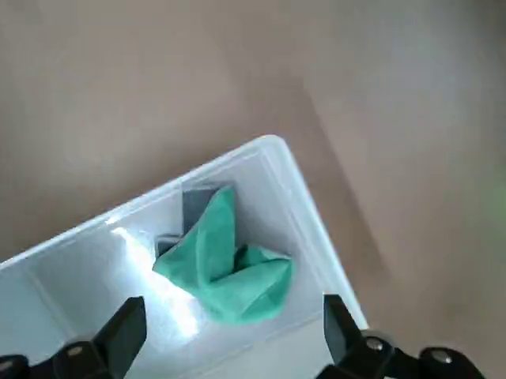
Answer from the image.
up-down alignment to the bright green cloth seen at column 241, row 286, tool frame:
down: 5.6 cm
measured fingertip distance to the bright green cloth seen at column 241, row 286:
15.0 cm
